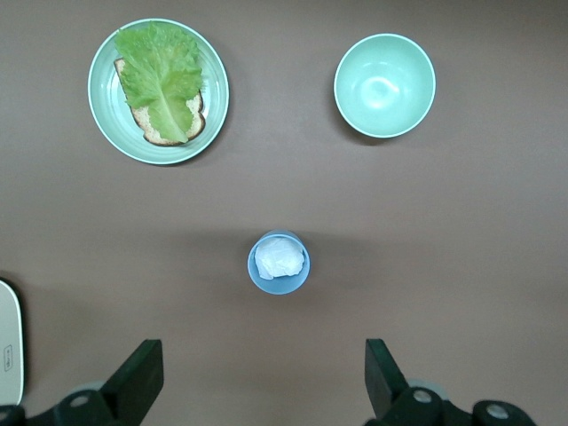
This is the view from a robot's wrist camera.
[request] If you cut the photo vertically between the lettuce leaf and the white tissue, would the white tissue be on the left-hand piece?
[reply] no
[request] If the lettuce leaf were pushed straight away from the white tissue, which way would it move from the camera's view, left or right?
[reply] left
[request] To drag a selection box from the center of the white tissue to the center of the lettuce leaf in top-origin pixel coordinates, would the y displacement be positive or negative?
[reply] negative
